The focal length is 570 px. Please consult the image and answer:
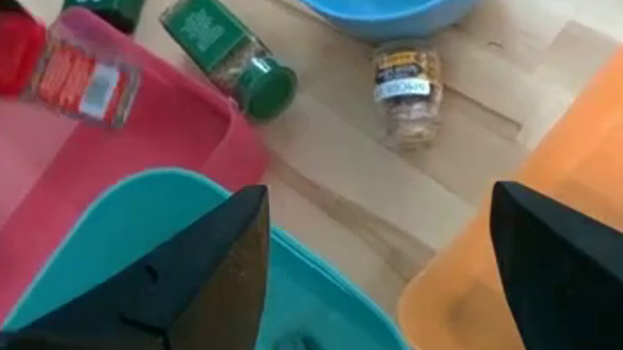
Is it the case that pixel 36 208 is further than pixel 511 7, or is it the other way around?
pixel 36 208

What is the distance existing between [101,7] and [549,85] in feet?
1.12

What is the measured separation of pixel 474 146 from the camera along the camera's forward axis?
1.117 feet

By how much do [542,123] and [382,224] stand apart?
0.11m

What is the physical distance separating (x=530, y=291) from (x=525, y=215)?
12mm

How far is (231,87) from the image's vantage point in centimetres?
37.3

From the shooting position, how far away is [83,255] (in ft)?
0.92

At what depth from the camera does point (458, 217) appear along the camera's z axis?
0.33 m

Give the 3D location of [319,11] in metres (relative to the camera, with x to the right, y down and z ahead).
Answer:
(0.005, -0.094, 0.322)

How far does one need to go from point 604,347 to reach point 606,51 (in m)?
0.30

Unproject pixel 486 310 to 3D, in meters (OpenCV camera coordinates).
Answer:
(0.095, 0.072, 0.313)

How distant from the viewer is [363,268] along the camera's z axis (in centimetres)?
34.5

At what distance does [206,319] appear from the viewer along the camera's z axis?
71mm

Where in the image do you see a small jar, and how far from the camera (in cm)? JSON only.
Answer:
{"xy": [407, 87], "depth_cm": 32.4}

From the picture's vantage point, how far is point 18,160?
443 mm

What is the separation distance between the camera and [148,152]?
42.9cm
